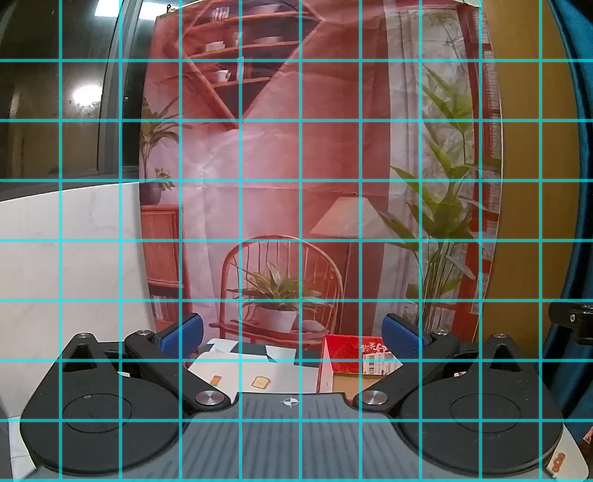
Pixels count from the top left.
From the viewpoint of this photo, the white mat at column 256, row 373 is 69.3 centimetres away.
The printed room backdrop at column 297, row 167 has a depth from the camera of 79.5 centimetres.
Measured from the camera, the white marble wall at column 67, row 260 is 86.0 centimetres away.
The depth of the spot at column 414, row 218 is 77.0 centimetres.
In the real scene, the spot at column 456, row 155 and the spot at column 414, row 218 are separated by 24.1 centimetres, point to point.
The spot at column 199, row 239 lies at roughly 90.7 centimetres from the camera.
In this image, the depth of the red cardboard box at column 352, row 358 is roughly 65.4 centimetres.
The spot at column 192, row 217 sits 89.1 centimetres from the camera.
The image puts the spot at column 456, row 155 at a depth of 69.5 centimetres.
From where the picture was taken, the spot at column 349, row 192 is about 78.7 centimetres away.
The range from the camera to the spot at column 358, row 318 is 88.7 centimetres.
